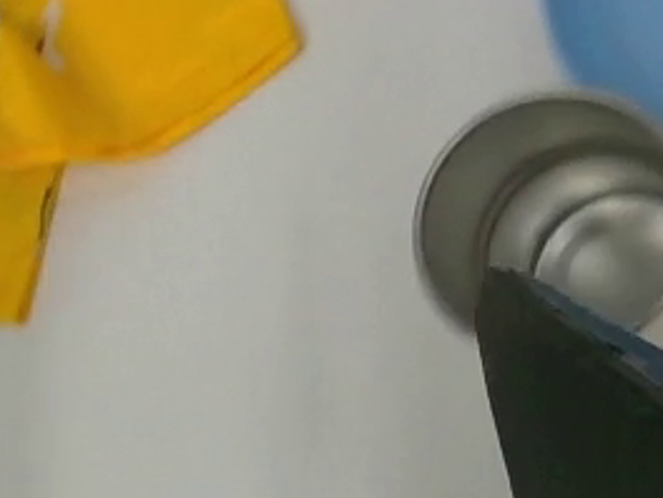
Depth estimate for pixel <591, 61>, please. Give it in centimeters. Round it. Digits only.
36
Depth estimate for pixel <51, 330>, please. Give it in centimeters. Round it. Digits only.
47
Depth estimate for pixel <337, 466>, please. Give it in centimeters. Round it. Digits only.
38
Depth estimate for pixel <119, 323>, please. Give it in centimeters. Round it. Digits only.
45
